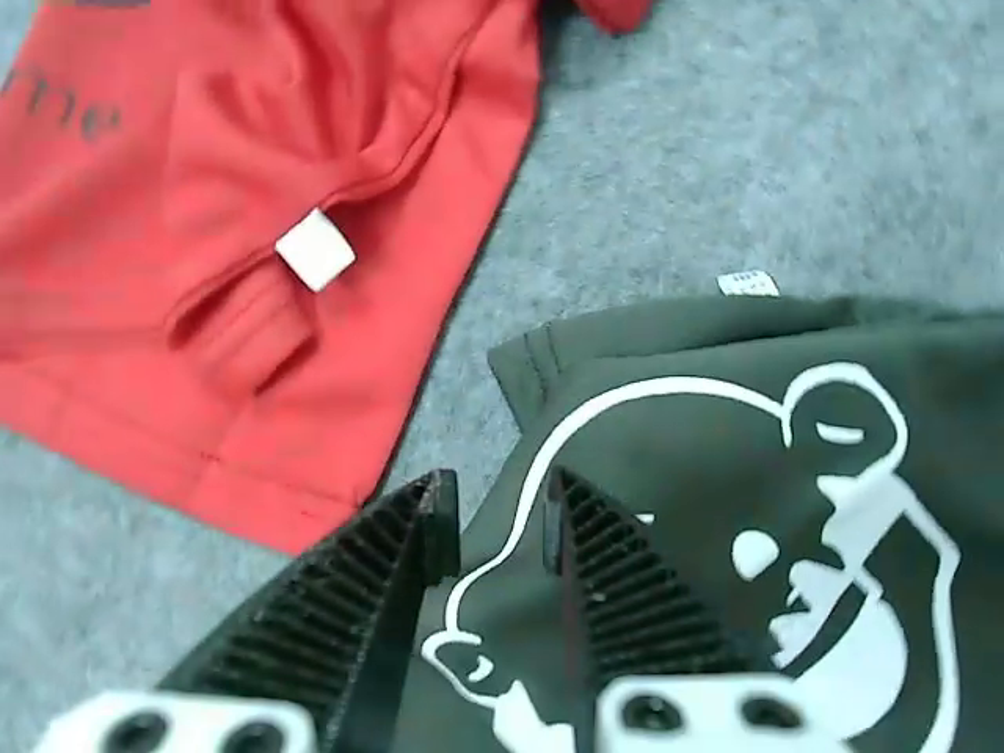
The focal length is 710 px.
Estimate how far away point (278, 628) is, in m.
0.089
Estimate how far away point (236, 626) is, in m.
0.089
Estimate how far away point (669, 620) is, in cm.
8.9
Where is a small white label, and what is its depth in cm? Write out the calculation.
Position in the image: (316, 250)
Endpoints: (294, 226), (338, 275)
Apparent size = √((338 − 294)² + (275 − 226)²) = 66 px
Real size ≈ 1.7 cm
Depth = focal length × real size ÷ apparent size = 710 × 1.7 ÷ 66 = 18.3 cm
